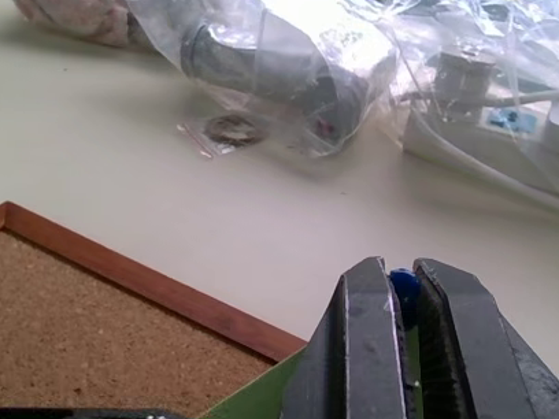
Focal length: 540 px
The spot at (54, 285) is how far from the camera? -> ~27.1 cm
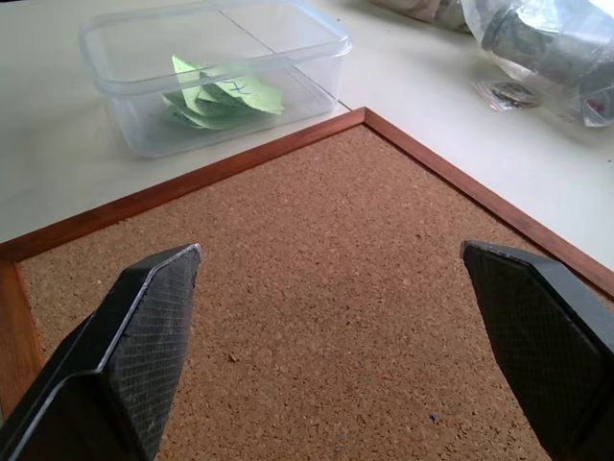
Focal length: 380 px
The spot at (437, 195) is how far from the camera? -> ~25.5 cm
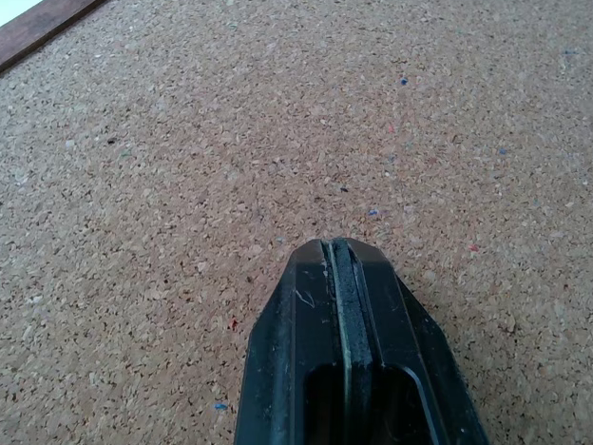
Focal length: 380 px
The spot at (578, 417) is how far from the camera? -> ~9.1 cm
